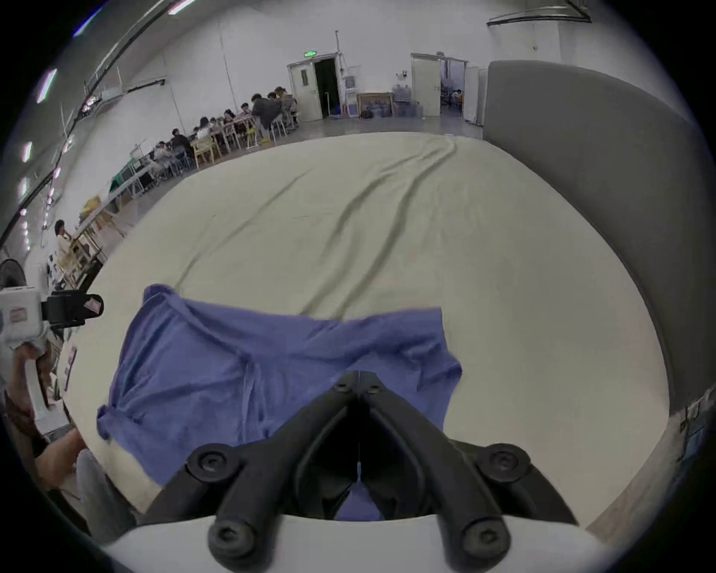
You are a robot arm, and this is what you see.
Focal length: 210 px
Depth reading at point (x=534, y=316)? 230 mm.
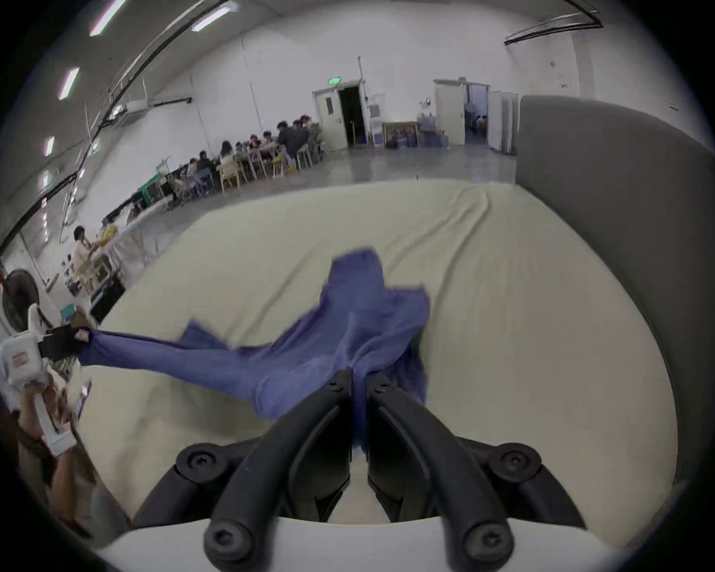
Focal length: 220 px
Depth reading at point (x=542, y=302)? 345 mm.
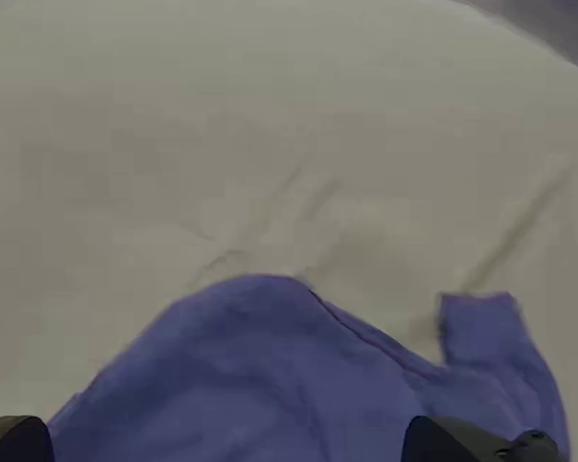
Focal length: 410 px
Depth reading at point (x=137, y=333)? 250 mm.
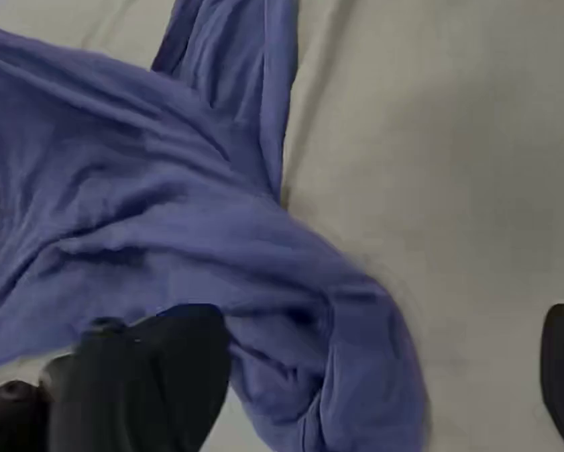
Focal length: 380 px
Depth reading at point (x=372, y=152)? 206 mm.
